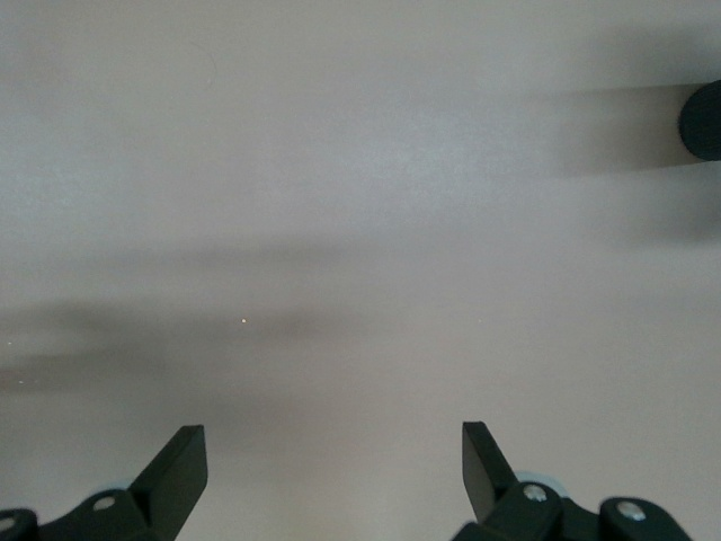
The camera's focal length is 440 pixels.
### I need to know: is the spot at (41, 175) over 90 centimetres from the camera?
No

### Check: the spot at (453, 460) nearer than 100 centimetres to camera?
Yes

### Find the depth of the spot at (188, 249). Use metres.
0.55 metres

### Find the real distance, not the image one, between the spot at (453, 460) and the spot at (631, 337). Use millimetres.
292 millimetres

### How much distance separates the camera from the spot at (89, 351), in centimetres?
57 centimetres

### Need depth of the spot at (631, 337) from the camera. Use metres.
0.58 metres

